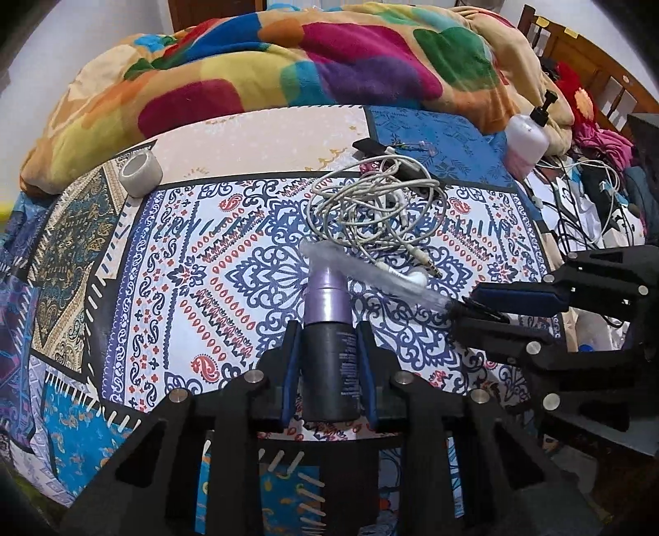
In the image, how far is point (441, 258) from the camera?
0.146 meters

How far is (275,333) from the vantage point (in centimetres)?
12.6

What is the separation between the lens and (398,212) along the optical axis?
147mm

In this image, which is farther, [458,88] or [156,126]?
[458,88]

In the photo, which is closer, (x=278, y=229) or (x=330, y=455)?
(x=330, y=455)

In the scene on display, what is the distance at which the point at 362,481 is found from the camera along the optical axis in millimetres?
93

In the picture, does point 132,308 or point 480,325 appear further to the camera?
point 132,308

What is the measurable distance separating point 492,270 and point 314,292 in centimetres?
12.0

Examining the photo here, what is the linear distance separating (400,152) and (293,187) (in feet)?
0.308

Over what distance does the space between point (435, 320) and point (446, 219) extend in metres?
0.072

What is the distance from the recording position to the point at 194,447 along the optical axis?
0.052m

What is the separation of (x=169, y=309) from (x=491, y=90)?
46.7 centimetres

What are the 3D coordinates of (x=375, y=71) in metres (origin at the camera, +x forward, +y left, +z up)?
(0.229, -0.053, 0.228)

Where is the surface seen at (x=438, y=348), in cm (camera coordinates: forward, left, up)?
(12.3, -5.9, -4.4)

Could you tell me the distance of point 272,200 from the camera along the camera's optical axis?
16.1 cm

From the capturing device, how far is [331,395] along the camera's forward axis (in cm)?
9.2

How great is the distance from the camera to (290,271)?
0.461 ft

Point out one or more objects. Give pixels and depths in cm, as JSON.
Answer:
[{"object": "pen", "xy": [371, 276], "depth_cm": 11.9}, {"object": "patterned bedsheet", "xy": [185, 268], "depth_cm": 13.9}, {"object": "pump bottle", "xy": [527, 136], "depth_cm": 22.7}, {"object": "tape roll", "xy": [140, 171], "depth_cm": 14.7}, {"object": "colourful blanket", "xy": [288, 62], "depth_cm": 22.7}, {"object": "dark bottle", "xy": [328, 371], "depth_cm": 9.7}]
